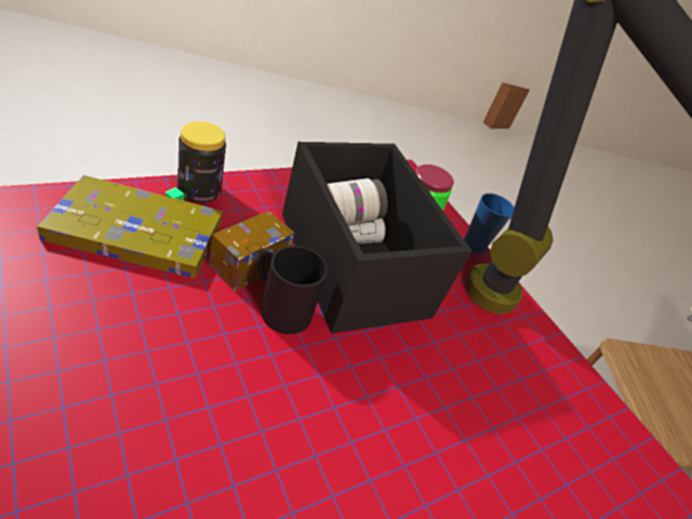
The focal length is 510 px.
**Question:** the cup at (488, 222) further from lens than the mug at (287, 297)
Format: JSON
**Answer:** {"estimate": true}

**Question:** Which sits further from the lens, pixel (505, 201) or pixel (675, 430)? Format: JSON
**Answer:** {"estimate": "pixel (675, 430)"}

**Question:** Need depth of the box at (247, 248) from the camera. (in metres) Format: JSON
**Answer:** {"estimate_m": 0.810}

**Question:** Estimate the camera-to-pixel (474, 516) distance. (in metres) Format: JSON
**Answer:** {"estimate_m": 0.669}

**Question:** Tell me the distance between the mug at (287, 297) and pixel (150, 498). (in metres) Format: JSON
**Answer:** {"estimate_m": 0.306}

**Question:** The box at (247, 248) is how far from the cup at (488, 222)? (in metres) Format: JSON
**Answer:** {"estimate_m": 0.495}

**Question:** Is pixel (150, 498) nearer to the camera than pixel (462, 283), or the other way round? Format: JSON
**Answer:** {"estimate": "pixel (150, 498)"}

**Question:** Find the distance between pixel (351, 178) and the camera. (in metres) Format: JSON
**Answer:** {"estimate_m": 0.992}

